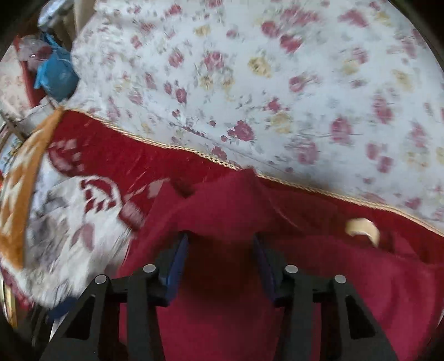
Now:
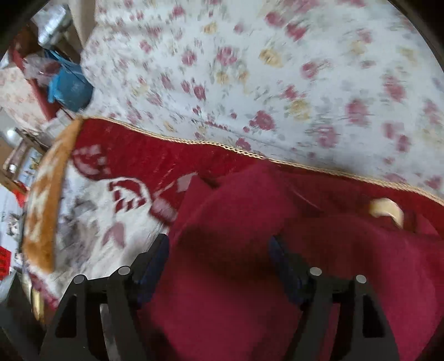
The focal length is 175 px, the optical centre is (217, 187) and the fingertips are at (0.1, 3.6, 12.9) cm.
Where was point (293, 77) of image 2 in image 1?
[279, 89]
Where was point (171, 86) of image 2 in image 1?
[154, 86]
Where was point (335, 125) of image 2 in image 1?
[316, 142]
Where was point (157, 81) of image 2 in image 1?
[141, 79]
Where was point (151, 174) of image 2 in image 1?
[123, 175]
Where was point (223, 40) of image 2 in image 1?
[214, 45]
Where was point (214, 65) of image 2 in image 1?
[200, 69]
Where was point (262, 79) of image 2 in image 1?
[247, 88]
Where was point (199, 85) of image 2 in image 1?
[182, 88]
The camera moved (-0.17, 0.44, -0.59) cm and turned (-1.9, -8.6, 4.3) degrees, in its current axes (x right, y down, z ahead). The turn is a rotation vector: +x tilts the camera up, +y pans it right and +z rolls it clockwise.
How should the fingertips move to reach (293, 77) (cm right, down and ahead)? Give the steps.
Same point in image 1: (279, 89)
Lens distortion: too large to triangulate
Depth by eye ≈ 14.3 cm
Right of the camera ≈ 7.9 cm
Down from the camera ≈ -11.5 cm
Offset = (right, down, depth) − fingertips = (7.9, -11.5, 14.3) − (0.1, 3.6, 12.9) = (7.8, -15.1, 1.4) cm
Between the fingers? no
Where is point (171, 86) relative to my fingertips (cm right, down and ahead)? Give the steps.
Same point in image 1: (154, 86)
Lens distortion: too large to triangulate
Depth by eye ≈ 23.0 cm
Right of the camera ≈ -7.1 cm
Down from the camera ≈ -15.5 cm
Offset = (right, down, depth) − fingertips = (-7.1, -15.5, 23.0) − (0.1, 3.6, 12.9) = (-7.2, -19.1, 10.1) cm
Between the fingers? no
